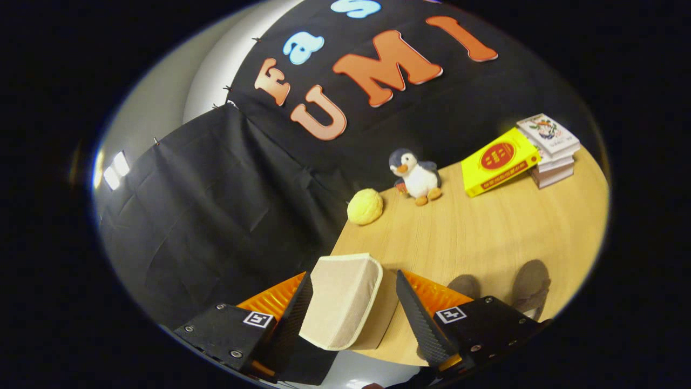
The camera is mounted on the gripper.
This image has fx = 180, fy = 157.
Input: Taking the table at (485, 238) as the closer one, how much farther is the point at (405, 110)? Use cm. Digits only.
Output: 27.3
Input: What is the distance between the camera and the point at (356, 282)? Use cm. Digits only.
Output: 29.7
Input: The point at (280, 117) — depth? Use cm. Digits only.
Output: 92.2
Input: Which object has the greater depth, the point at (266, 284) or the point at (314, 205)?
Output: point at (314, 205)
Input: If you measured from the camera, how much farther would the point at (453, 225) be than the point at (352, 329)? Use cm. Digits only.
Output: 21.0
